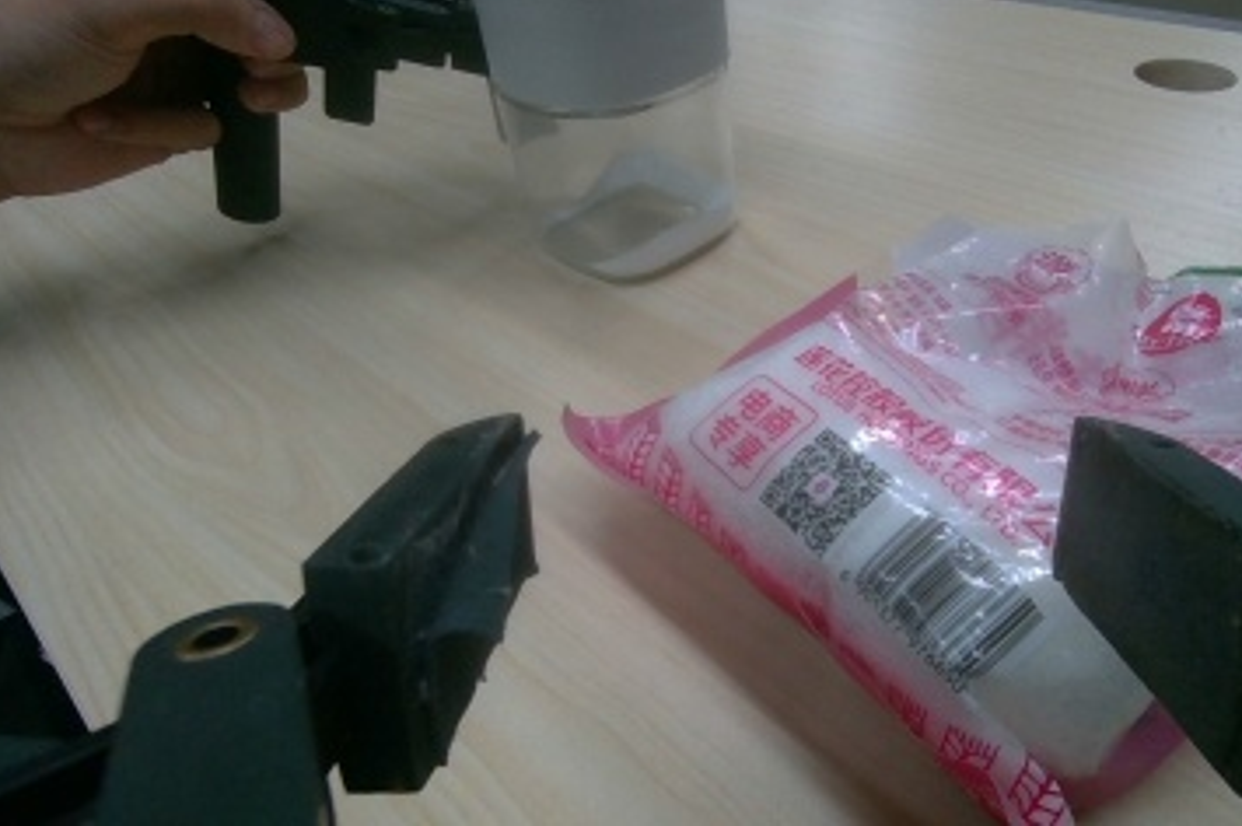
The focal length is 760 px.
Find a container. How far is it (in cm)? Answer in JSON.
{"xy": [621, 127], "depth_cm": 25.2}
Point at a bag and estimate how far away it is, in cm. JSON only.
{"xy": [960, 456], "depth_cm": 14.9}
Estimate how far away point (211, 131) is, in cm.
29.1
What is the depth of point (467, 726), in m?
0.17
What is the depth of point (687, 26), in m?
0.24
